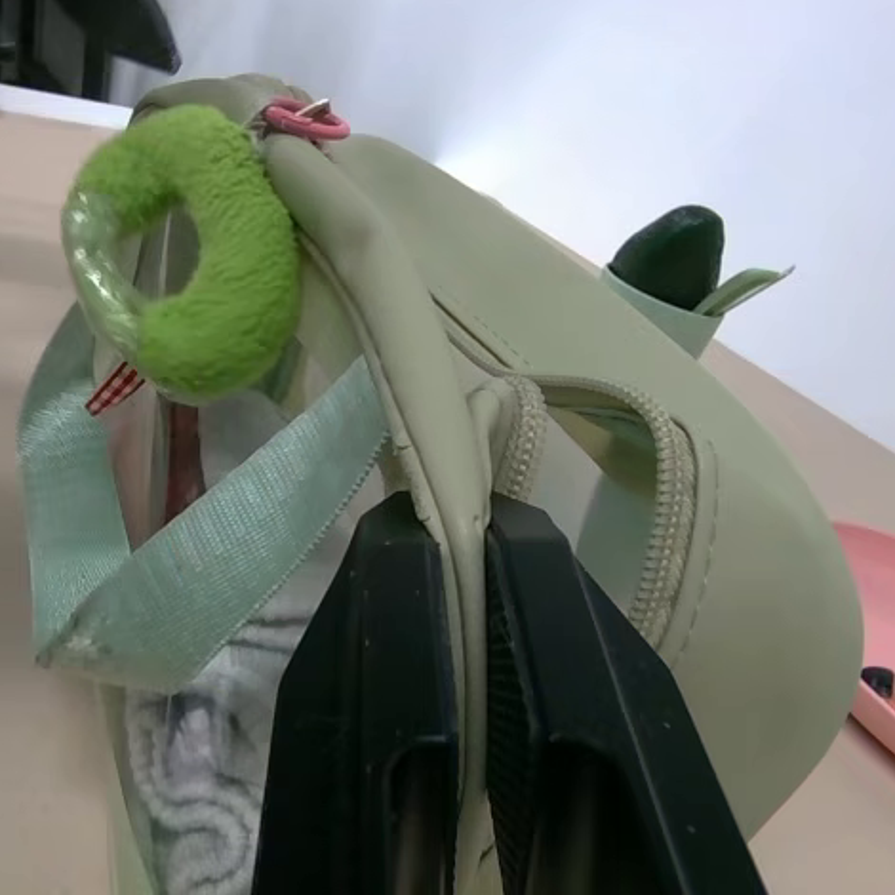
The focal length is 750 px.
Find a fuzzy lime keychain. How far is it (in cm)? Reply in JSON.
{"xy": [204, 341], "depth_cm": 12.4}
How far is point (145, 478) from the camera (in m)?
0.197
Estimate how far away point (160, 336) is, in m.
0.125
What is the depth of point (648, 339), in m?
0.125
